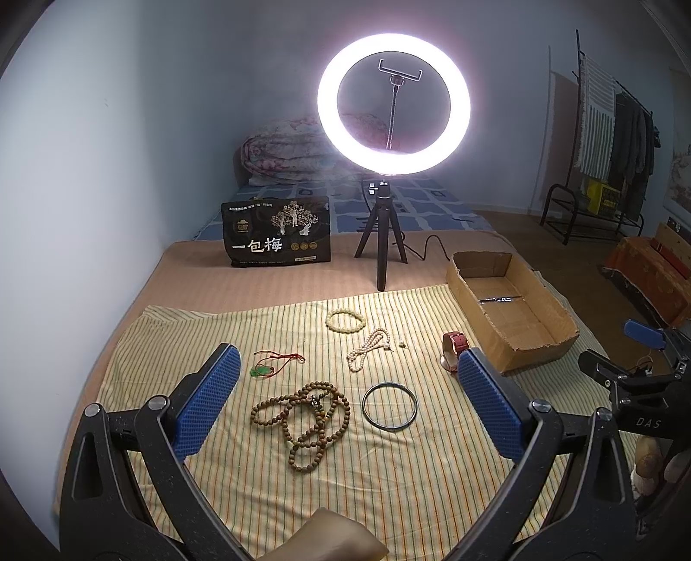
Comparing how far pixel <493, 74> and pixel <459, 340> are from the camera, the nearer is pixel <459, 340>.
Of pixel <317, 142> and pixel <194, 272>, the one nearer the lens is pixel <194, 272>.
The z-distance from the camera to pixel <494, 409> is 7 cm.
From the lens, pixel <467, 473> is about 21 cm away.
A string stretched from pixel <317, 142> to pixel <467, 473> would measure 121 cm.
